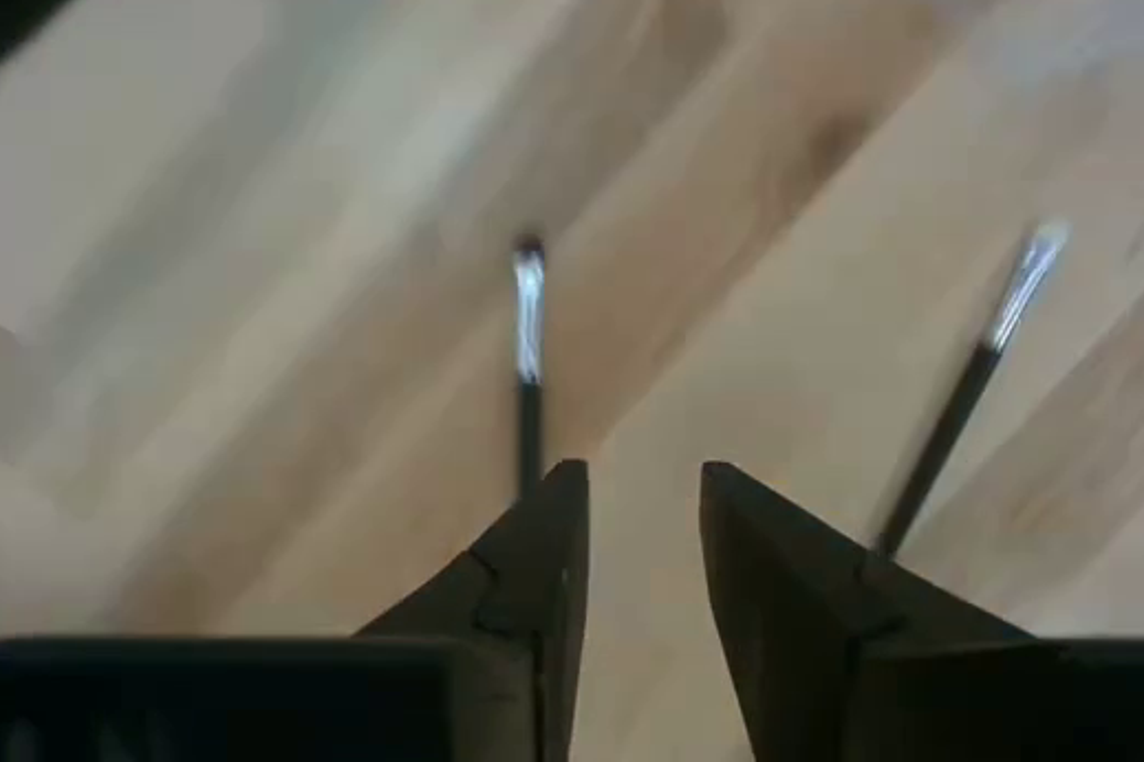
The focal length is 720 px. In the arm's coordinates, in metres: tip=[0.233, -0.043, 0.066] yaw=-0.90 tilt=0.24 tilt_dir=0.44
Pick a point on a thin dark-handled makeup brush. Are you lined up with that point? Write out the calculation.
Thin dark-handled makeup brush: at (1048, 241)
Where the gripper would land: (605, 407)
Gap right in the picture ≈ 0.120 m
Gap up in the picture ≈ 0.045 m
Picture right, in the arm's axes = (cos(yaw), sin(yaw)) = (cos(-0.90), sin(-0.90)) = (0.622, -0.783)
Picture up, in the arm's axes = (-sin(yaw), cos(yaw)) = (0.783, 0.622)
Move = gap right * picture right + gap up * picture up = 0.120 * (0.622, -0.783) + 0.045 * (0.783, 0.622) = (0.110, -0.066) m
Goal = tip + move = (0.233, -0.043) + (0.110, -0.066) = (0.343, -0.109) m
Distance to move = sqrt(0.110^2 + (-0.066)^2) = 0.128 m
Lined up (within 0.02 m)? 0.128 >= 0.02, so no
